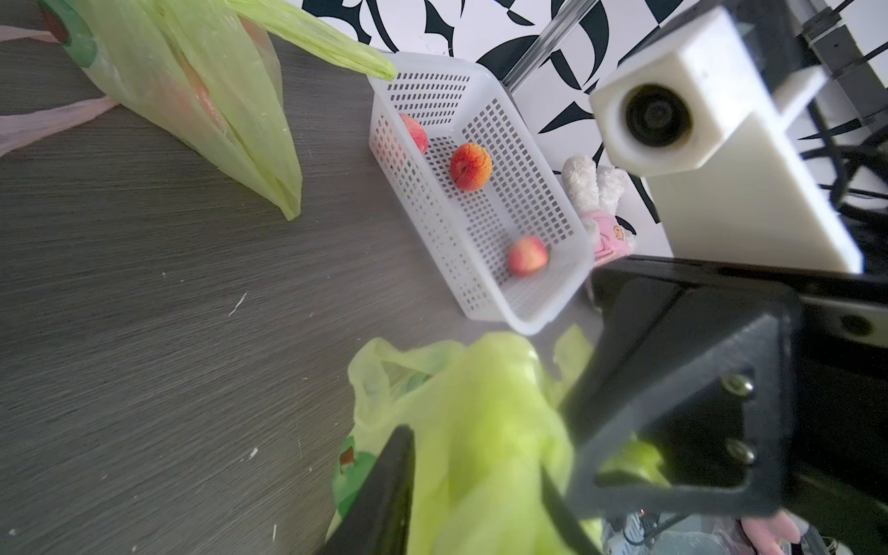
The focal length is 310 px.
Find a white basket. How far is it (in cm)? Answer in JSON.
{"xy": [445, 91], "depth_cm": 47.3}
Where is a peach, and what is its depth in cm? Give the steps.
Location: (470, 163)
Endpoints: (451, 159), (490, 175)
Size in pixels = √((490 - 451)² + (175 - 159)²) = 42 px
Physical size ≈ 6.5 cm
Distance from the camera = focal length · physical size / size in pixels = 310 · 6.5 / 42 = 48.0 cm
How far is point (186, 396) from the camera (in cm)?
23.5
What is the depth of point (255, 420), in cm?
25.4
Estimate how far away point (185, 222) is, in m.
0.27
